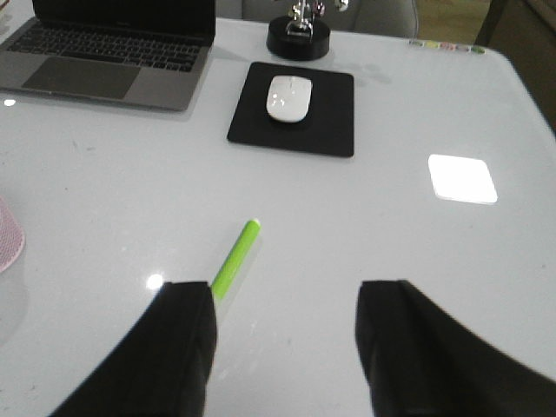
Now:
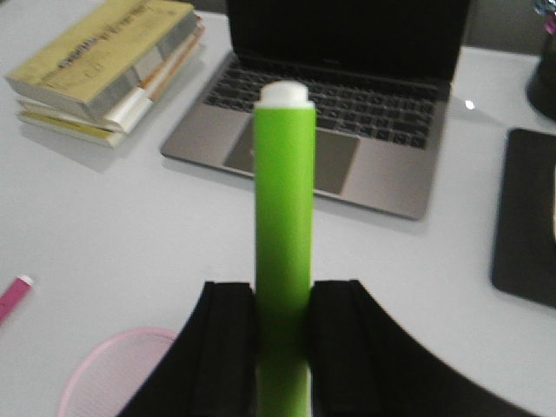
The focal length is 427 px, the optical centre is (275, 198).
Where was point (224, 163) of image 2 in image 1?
[23, 86]
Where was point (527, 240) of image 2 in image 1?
[254, 117]
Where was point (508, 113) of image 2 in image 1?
[254, 54]
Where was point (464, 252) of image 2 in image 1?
[212, 127]
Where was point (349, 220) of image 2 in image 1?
[130, 116]
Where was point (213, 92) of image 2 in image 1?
[16, 43]
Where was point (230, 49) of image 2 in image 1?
[33, 16]
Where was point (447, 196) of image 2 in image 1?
[205, 99]
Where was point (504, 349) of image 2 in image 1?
[231, 171]
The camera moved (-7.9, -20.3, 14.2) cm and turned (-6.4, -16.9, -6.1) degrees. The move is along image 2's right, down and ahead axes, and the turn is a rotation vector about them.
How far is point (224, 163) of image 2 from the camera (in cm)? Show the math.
Same point in image 1: (23, 86)
Lens distortion: small
Without the rotation = (23, 86) rotated by (6.4, 16.9, 6.1) degrees = (179, 31)
Shift in y = 31 - 163 = -132 px
Pixels from centre = 31 - 198 = -167 px
Depth = (focal length * move down - pixels from centre * move ahead) / shift = (427 * (-20.3) - (-167) * 14.2) / (-132) = (-8668.1 - (-2371.4)) / (-132) = -6296.7 / (-132) = 47.7 cm
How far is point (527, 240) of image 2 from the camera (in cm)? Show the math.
Same point in image 1: (254, 117)
Lens distortion: small
Without the rotation = (254, 117) rotated by (6.4, 16.9, 6.1) degrees = (395, 68)
Shift in y = 68 - 240 = -172 px
Pixels from centre = 68 - 198 = -130 px
Depth = (focal length * move down - pixels from centre * move ahead) / shift = (427 * (-20.3) - (-130) * 14.2) / (-172) = (-8668.1 - (-1846)) / (-172) = -6822.1 / (-172) = 39.7 cm
